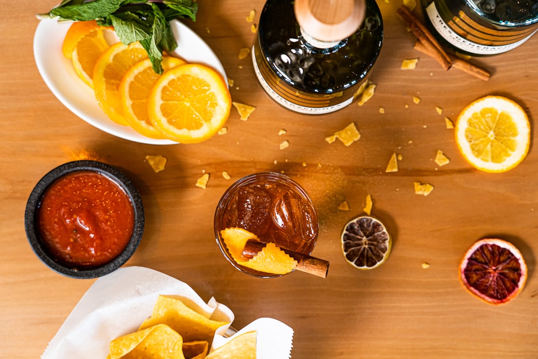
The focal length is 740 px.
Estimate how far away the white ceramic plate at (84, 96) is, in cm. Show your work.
Endpoints: (39, 73), (226, 76)
Real size ≈ 16.8 cm
Size in the image = √((226 − 39)² + (76 − 73)²) = 187 px
Depth = focal length × real size ÷ size in the image = 740 × 16.8 ÷ 187 = 66.5 cm
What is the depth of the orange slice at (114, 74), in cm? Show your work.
Endpoints: (137, 41), (115, 122)
Real size ≈ 7.4 cm
Size in the image = √((137 − 115)² + (122 − 41)²) = 84 px
Depth = focal length × real size ÷ size in the image = 740 × 7.4 ÷ 84 = 65.2 cm
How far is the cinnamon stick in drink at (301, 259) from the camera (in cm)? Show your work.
Endpoints: (244, 247), (328, 269)
Real size ≈ 7.4 cm
Size in the image = √((328 − 244)² + (269 − 247)²) = 87 px
Depth = focal length × real size ÷ size in the image = 740 × 7.4 ÷ 87 = 62.9 cm
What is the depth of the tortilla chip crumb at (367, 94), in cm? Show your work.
Endpoints: (374, 84), (359, 105)
Real size ≈ 2.5 cm
Size in the image = √((374 − 359)² + (105 − 84)²) = 26 px
Depth = focal length × real size ÷ size in the image = 740 × 2.5 ÷ 26 = 71.2 cm
